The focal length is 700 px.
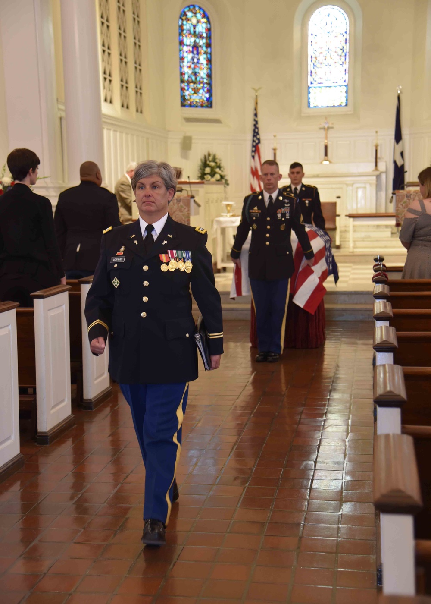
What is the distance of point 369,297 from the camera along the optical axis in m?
8.43

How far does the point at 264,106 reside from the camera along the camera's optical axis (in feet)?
51.2

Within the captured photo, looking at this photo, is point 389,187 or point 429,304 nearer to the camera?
point 429,304

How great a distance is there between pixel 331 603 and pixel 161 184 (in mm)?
1634

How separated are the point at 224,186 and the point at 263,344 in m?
8.60

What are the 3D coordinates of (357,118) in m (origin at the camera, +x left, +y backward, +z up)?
(-3.14, -15.55, 4.04)

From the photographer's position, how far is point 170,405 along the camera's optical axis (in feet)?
9.14

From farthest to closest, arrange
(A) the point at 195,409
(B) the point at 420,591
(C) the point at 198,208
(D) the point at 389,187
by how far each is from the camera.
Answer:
(D) the point at 389,187 → (C) the point at 198,208 → (A) the point at 195,409 → (B) the point at 420,591

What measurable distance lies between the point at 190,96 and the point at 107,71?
4.01 m

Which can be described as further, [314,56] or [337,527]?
[314,56]

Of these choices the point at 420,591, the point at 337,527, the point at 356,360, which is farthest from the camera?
the point at 356,360

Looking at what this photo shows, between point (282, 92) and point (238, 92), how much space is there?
1.01m

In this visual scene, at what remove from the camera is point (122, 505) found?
323 centimetres

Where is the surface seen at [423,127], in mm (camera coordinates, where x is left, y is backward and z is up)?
(-4363, -14742, 3659)

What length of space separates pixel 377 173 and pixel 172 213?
674 cm

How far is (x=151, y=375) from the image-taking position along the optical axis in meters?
2.73

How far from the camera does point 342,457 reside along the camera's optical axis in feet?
12.5

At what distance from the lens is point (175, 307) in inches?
109

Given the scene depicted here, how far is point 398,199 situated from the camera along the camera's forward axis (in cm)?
1188

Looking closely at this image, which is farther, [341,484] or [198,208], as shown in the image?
[198,208]

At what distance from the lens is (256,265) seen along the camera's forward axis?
5.96 metres

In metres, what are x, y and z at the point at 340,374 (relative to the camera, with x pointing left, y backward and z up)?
(-1.00, -5.61, -0.58)

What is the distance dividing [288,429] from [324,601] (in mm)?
1909
